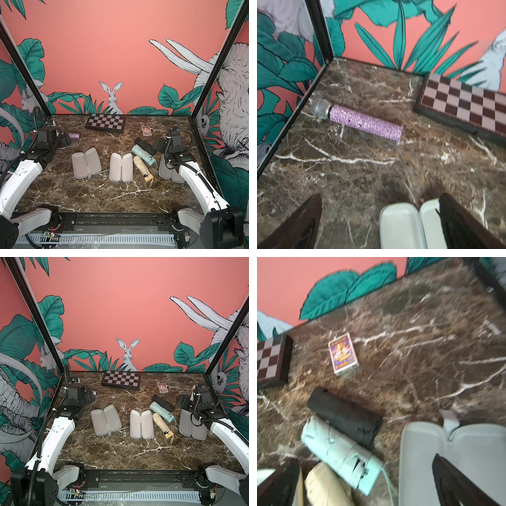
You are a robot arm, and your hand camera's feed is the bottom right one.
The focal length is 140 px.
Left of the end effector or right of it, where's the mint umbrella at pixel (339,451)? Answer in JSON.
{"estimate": "left"}
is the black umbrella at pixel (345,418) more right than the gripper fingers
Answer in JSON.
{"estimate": false}
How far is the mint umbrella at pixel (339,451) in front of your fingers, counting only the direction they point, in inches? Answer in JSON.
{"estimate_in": 4}
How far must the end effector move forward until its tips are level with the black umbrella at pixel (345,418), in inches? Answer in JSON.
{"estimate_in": 6}
